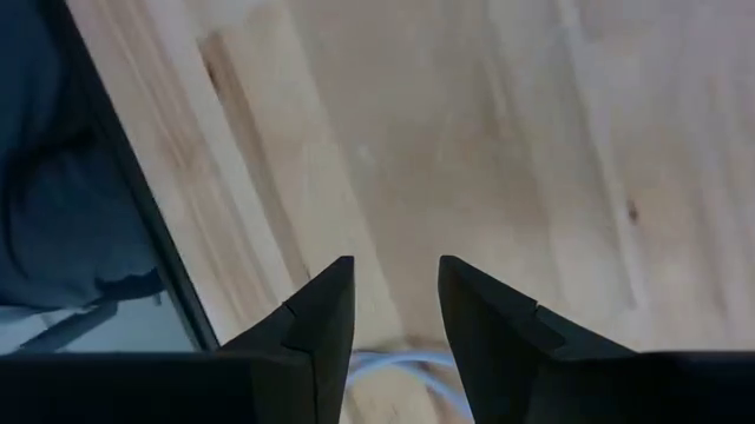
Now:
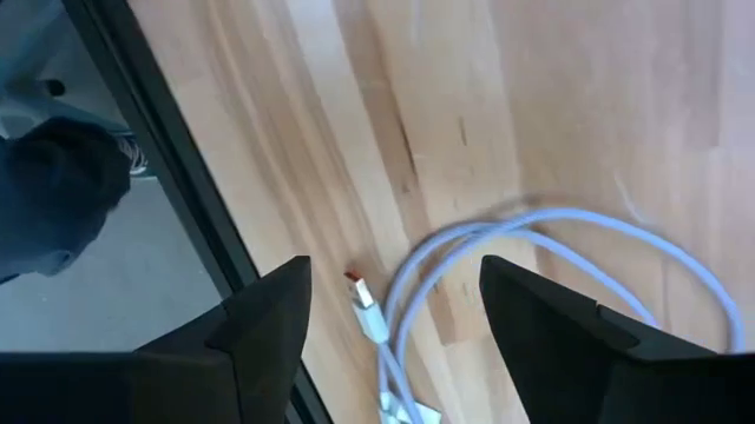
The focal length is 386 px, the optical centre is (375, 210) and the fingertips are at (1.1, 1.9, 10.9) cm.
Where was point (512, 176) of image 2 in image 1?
[391, 313]
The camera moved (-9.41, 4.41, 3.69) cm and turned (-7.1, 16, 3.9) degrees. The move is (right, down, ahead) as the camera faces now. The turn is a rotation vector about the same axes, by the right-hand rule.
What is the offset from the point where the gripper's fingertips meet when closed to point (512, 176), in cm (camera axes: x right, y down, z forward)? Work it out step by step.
Same point in image 1: (391, 313)
Lens distortion: small
Corrected for the turn = (391, 313) rotated by (7.1, -16, -3.9) degrees = (288, 267)
Parallax in x = 288 - 512 = -224 px
Pixels from centre = 288 - 375 = -87 px
Depth = (focal length · move right - pixels from centre · move ahead) / parallax = (386 · (-9.41) - (-87) · 3.69) / (-224) = (-3632.26 - (-321.03)) / (-224) = -3311.23 / (-224) = 14.8 cm
Right of the camera = (x - centre x) · depth / focal length = (512 - 375) · 14.8 / 386 = 5.3 cm
Down from the camera = (y - centre y) · depth / focal length = (176 - 210) · 14.8 / 386 = -1.3 cm
From the fingertips = (right, down, depth) - fingertips = (5.3, -1.3, 14.8) - (1.1, 1.9, 10.9) = (4.2, -3.2, 3.9) cm
If I closed now, would that point be between the fingertips? no
